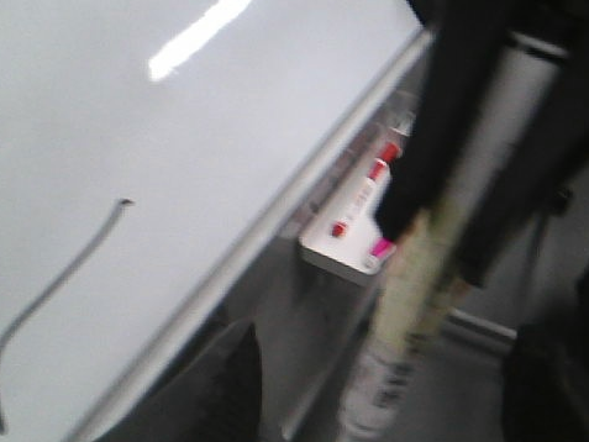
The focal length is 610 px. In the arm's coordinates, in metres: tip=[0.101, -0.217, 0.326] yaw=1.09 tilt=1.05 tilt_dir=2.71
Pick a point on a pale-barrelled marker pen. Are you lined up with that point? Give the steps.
Pale-barrelled marker pen: pixel (393, 354)
Spot straight below the gripper: (390, 438)
Offset right in the image ≈ 0.001 m
Offset up in the image ≈ 0.013 m
Image right, in the arm's axes = (cos(yaw), sin(yaw)) = (cos(1.09), sin(1.09)) = (0.462, 0.887)
Image up, in the arm's axes = (-sin(yaw), cos(yaw)) = (-0.887, 0.462)
Move = offset right × image right + offset up × image up = 0.001 × (0.462, 0.887) + 0.013 × (-0.887, 0.462) = (-0.011, 0.007) m
Goal = tip + move = (0.101, -0.217) + (-0.011, 0.007) = (0.090, -0.210) m
Distance to move = √((-0.011)² + 0.007²) = 0.013 m
Lined up (within 0.02 m)? 0.013 < 0.02, so yes
